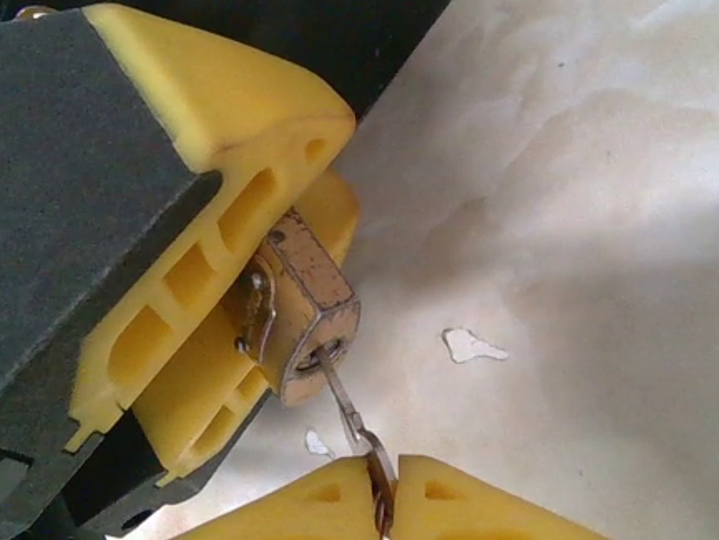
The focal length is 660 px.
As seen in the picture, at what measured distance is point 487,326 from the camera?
131mm

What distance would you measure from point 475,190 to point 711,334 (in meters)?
0.056

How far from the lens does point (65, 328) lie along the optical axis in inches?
2.86

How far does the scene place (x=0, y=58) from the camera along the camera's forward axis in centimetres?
8.3

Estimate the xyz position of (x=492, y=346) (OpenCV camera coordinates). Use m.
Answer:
(0.026, 0.015, 0.129)

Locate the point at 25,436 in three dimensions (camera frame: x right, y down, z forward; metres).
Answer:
(-0.038, 0.019, 0.076)

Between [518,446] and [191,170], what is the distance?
0.078m

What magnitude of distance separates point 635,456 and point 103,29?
0.335 feet

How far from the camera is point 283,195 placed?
9.7cm

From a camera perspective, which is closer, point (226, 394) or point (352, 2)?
point (226, 394)

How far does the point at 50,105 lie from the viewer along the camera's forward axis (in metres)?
0.082

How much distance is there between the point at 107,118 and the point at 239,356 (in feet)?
0.159

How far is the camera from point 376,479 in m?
0.085

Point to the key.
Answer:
(352, 412)

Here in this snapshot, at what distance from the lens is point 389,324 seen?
15.1 cm

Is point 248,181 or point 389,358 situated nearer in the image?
point 248,181

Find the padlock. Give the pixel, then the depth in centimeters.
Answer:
(308, 306), 10.3 centimeters

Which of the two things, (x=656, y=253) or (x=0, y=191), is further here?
(x=656, y=253)

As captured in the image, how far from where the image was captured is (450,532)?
0.072 metres
